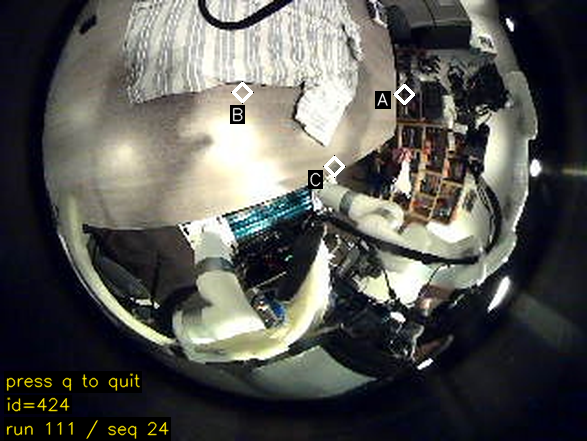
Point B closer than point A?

Yes

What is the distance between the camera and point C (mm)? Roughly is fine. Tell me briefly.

About 457 millimetres from the camera.

